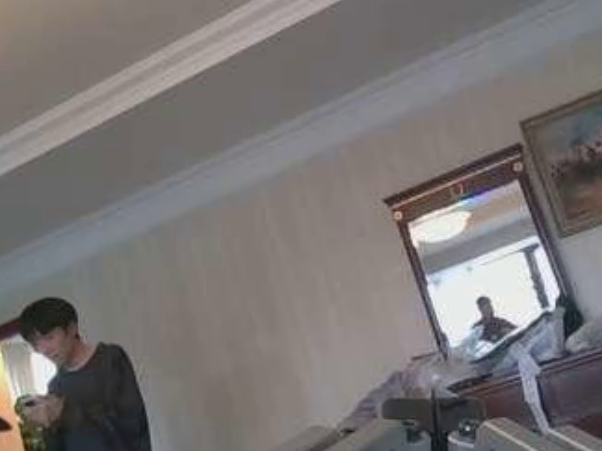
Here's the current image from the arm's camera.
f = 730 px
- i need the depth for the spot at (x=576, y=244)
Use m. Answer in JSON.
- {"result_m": 3.37}
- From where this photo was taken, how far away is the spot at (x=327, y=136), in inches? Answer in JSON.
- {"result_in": 157}
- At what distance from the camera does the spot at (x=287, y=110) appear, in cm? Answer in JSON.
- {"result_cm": 387}
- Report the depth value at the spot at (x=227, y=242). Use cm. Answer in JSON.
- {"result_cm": 425}
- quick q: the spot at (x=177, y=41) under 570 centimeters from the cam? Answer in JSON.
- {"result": true}
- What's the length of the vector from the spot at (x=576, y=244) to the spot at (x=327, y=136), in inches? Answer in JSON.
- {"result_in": 57}
